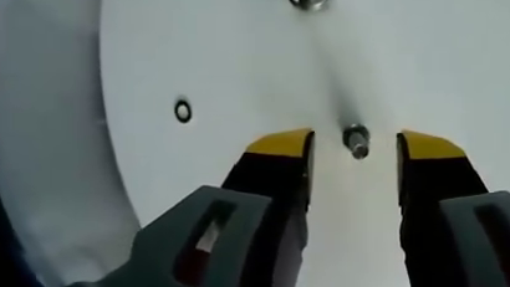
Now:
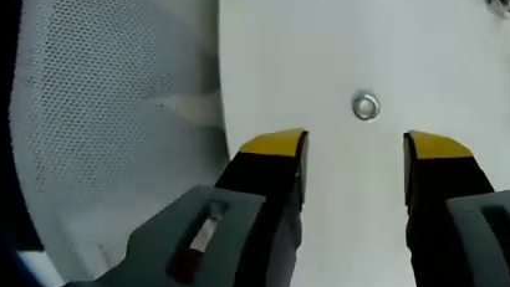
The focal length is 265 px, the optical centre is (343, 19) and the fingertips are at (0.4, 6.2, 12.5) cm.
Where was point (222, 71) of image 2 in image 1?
[106, 102]
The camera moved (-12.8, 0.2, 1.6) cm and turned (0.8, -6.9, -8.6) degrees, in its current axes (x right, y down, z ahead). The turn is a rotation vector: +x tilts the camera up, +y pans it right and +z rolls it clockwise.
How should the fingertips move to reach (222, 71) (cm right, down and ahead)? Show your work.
Same point in image 1: (106, 102)
Lens distortion: too large to triangulate
Depth ~ 19.2 cm
Right of the camera ~ -9.7 cm
Down from the camera ~ 4.2 cm
Offset = (right, down, depth) - fingertips = (-9.7, 4.2, 19.2) - (0.4, 6.2, 12.5) = (-10.1, -2.0, 6.7) cm
Between the fingers? no
